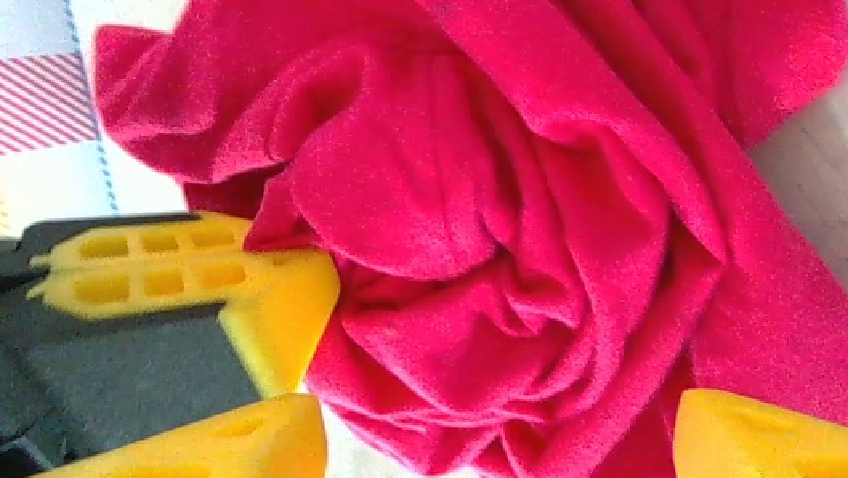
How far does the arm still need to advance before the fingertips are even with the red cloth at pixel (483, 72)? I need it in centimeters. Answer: Looks like 8.2 cm.
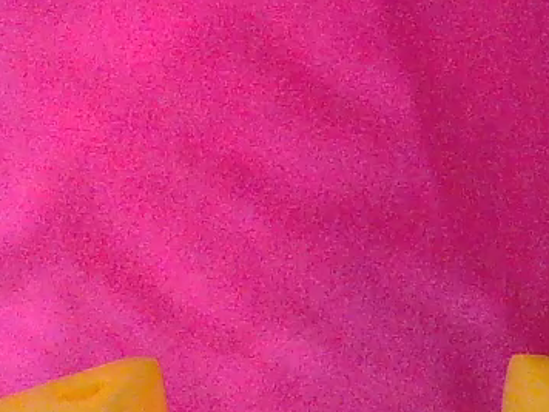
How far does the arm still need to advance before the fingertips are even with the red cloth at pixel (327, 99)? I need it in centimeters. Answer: Looks like 2.7 cm.
